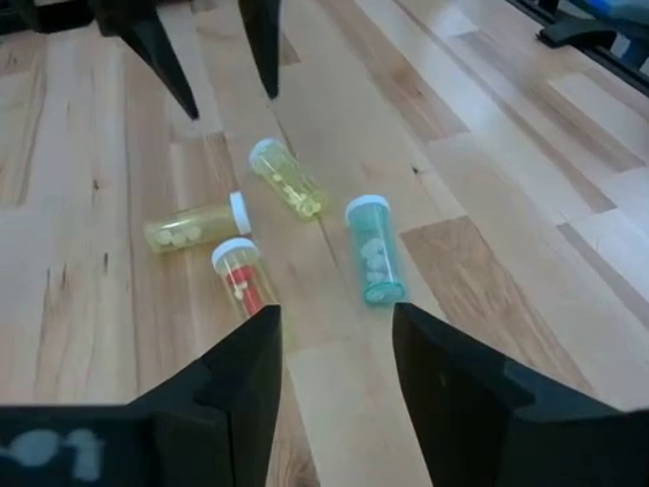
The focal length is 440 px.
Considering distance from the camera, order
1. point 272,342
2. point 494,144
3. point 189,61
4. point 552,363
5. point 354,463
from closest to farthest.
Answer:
point 272,342 < point 354,463 < point 552,363 < point 494,144 < point 189,61

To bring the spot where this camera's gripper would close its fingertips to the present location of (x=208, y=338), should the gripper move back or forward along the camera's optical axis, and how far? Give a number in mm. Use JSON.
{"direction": "forward", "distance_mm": 123}

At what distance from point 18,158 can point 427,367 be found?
0.386m

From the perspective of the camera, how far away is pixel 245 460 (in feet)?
0.219

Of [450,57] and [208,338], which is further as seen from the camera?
[450,57]

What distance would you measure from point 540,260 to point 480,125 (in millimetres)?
129

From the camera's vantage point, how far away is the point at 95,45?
1.522 feet

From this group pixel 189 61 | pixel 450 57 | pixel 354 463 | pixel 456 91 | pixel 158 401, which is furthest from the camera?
pixel 189 61

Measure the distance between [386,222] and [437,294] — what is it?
0.162 feet

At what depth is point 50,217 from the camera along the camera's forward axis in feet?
0.978

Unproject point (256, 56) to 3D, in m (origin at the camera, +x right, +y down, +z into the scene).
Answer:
(-0.042, -0.115, 0.267)

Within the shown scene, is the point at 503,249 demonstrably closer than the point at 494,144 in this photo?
Yes

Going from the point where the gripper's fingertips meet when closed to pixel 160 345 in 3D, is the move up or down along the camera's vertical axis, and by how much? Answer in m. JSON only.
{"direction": "down", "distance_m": 0.035}

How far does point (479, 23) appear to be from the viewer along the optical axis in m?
0.440

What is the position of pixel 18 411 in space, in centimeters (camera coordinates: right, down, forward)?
(-2.5, 1.4, 3.4)

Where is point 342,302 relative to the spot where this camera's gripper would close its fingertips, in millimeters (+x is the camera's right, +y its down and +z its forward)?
(5, 12, 134)

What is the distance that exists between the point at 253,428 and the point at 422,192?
0.244 meters

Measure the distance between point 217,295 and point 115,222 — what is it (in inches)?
3.98

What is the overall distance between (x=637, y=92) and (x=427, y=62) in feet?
0.541

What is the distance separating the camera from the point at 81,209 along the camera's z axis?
0.302 m

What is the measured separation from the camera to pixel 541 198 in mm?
286

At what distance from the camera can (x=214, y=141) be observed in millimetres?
342

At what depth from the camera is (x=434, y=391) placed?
8.1 cm

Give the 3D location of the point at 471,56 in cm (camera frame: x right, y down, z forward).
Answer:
(13.1, -16.9, 40.1)

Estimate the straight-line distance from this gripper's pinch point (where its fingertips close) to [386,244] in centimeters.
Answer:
14.3

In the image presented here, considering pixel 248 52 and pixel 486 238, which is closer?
pixel 486 238

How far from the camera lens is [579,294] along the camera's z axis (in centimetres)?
24.0
